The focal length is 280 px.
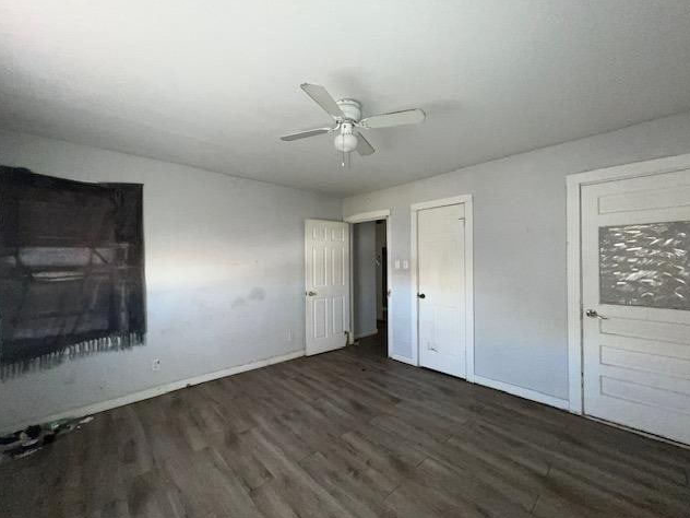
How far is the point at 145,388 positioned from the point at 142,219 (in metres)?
1.71

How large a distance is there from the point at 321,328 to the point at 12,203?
333 centimetres

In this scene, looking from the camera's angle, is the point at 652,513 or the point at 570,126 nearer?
the point at 652,513

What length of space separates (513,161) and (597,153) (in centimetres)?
64

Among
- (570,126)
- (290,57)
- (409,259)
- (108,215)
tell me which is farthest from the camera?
(409,259)

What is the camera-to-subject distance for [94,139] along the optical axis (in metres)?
2.41

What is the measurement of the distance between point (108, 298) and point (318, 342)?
8.21ft

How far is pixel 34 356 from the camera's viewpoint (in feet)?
7.50

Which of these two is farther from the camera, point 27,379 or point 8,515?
point 27,379

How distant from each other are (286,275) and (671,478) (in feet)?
12.3

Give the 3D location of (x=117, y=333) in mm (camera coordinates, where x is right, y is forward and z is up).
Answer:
(-2161, 2661, -711)

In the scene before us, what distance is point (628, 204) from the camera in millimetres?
2210

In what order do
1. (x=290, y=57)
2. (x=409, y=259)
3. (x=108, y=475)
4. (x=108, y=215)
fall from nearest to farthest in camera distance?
(x=290, y=57) < (x=108, y=475) < (x=108, y=215) < (x=409, y=259)

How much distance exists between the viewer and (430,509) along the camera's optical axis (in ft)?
5.02

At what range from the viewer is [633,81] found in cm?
164

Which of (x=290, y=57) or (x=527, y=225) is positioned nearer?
(x=290, y=57)

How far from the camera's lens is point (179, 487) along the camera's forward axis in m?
1.70

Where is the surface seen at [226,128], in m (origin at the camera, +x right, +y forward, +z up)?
(-0.93, 2.21, 1.03)

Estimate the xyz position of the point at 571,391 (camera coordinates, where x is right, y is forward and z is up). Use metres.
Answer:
(1.99, 2.46, -1.16)

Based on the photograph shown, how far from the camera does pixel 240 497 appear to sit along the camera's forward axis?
1627 mm

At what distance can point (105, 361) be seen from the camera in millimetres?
2625

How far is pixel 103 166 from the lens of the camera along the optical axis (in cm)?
261

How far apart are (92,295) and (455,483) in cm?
323
